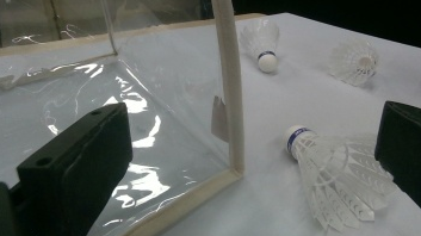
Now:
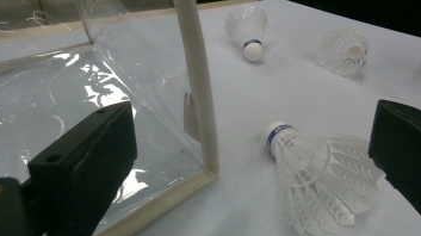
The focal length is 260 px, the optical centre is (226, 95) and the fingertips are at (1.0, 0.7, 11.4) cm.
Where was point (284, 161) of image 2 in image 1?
[306, 159]
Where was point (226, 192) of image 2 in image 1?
[251, 190]
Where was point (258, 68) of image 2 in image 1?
[272, 78]
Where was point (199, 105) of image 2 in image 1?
[230, 106]
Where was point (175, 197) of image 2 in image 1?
[206, 193]
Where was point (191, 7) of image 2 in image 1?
[229, 18]
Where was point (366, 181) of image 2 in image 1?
[384, 179]
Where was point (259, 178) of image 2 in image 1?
[281, 177]
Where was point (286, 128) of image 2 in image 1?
[306, 130]
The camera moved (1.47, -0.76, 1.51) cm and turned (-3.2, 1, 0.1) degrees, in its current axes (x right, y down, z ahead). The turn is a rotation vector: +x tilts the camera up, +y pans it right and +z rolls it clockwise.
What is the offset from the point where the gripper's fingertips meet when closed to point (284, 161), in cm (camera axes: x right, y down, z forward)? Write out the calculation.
Match in image 1: (306, 159)
Lens distortion: small, but the shift is too small to rely on once the turn is undone
Depth by eye: about 18.8 cm
Right of the camera = (x - centre x) * depth / focal length = (284 - 226) * 18.8 / 260 = 4.2 cm
Down from the camera = (y - centre y) * depth / focal length = (161 - 95) * 18.8 / 260 = 4.8 cm
Offset = (right, down, depth) - fingertips = (4.2, 4.8, 18.8) - (1.0, 0.7, 11.4) = (3.2, 4.1, 7.4) cm
Between the fingers? no
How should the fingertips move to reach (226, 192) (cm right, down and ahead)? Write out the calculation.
Match in image 1: (251, 190)
Lens distortion: small
With the camera's turn undone = (251, 190) rotated by (3.2, -1, -0.1) degrees = (246, 174)
Disparity in x = 246 - 226 = 20 px
Pixels from centre = 246 - 226 = 20 px
Depth = (focal length * move right - pixels from centre * move ahead) / disparity = (260 * 1.47 - 20 * 1.51) / 20 = (382.2 - 30.2) / 20 = 352 / 20 = 17.6 cm
Right of the camera = (x - centre x) * depth / focal length = (226 - 226) * 17.6 / 260 = 0.0 cm
Down from the camera = (y - centre y) * depth / focal length = (192 - 95) * 17.6 / 260 = 6.6 cm
Offset = (right, down, depth) - fingertips = (0.0, 6.6, 17.6) - (1.0, 0.7, 11.4) = (-1.0, 5.9, 6.2) cm
Between the fingers? no
